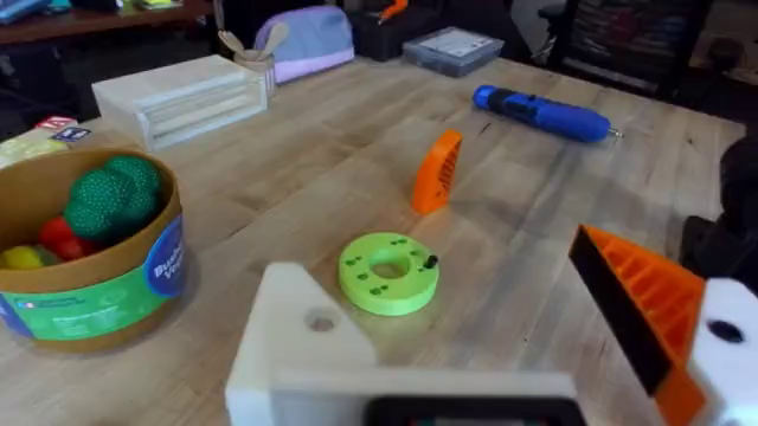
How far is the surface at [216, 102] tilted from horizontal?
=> 71°.
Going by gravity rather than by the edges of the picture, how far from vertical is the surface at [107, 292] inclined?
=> 6°.
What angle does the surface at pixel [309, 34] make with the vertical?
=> 19°.
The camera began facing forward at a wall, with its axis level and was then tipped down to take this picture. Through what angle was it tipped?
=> 38°.
